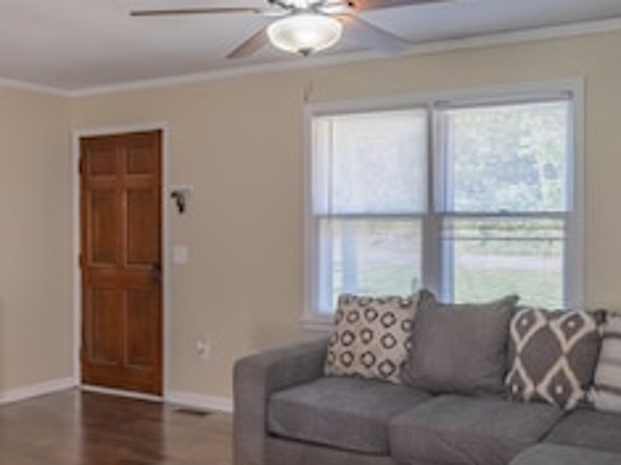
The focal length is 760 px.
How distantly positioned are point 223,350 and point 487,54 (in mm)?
2722

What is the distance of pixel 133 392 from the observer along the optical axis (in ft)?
19.4

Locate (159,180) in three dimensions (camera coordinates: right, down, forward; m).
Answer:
(-1.13, -0.39, 5.79)

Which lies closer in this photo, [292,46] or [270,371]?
[292,46]

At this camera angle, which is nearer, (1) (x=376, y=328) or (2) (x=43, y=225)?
(1) (x=376, y=328)

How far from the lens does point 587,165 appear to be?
4126 millimetres

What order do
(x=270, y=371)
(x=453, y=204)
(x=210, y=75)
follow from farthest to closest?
1. (x=210, y=75)
2. (x=453, y=204)
3. (x=270, y=371)

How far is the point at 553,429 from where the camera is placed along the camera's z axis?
322 centimetres

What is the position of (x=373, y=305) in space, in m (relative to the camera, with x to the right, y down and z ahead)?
(0.36, 0.41, 4.24)

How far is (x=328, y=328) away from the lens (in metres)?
4.97

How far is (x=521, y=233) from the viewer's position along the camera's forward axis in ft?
14.2

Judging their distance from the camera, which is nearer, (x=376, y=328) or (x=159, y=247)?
(x=376, y=328)

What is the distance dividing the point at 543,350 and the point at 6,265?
13.1 feet

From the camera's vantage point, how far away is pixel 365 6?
2.96 m

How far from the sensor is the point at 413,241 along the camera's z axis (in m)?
4.70

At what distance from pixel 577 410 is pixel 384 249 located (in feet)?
5.56

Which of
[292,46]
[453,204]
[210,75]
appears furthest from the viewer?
[210,75]

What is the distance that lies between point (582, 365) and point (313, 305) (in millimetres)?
1966

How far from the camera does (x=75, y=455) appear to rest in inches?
174

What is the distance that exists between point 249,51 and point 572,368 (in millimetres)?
2102

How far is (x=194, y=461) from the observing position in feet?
14.2

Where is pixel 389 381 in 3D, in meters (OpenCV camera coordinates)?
(0.42, 0.79, 4.01)

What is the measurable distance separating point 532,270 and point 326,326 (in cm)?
140
